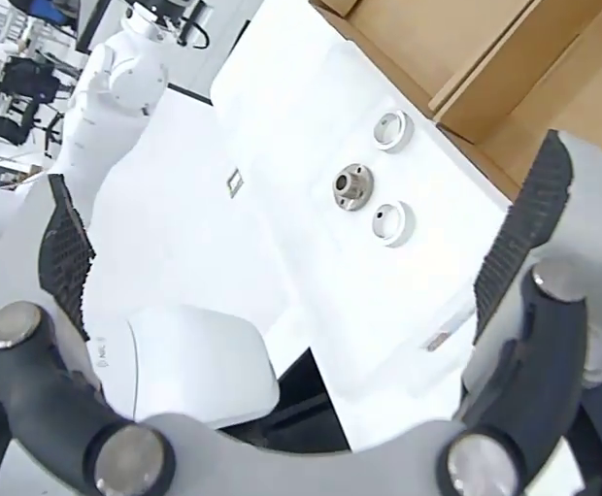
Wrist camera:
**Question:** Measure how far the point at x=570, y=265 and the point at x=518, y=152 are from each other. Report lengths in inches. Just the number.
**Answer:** 13.9

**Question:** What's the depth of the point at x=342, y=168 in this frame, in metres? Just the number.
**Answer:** 0.574

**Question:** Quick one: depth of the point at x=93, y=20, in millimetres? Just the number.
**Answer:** 948

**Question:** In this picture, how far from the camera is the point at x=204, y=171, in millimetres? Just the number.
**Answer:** 2394

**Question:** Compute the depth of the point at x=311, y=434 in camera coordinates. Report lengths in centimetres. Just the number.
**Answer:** 101.7

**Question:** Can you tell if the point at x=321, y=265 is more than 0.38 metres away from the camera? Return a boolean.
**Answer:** true

